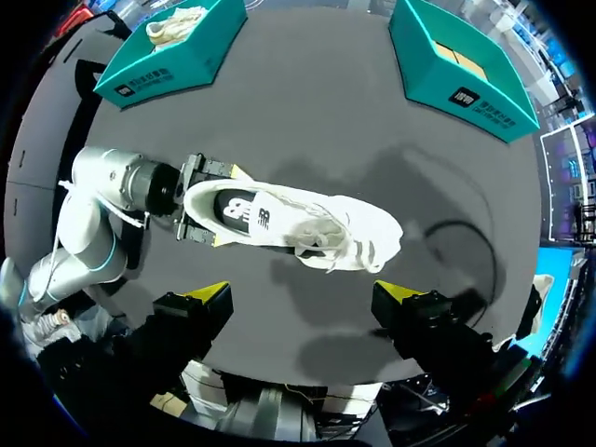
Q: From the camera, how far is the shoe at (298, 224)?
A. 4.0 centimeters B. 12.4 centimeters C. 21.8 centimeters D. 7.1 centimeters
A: C
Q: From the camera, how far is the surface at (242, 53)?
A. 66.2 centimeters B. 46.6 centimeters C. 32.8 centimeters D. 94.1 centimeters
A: C
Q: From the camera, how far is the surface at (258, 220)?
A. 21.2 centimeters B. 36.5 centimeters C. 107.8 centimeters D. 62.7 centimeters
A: A
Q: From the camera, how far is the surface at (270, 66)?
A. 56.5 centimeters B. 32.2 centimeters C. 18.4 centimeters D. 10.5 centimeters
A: B
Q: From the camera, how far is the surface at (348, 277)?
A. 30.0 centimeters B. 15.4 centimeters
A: A
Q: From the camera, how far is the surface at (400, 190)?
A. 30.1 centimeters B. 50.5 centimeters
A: A
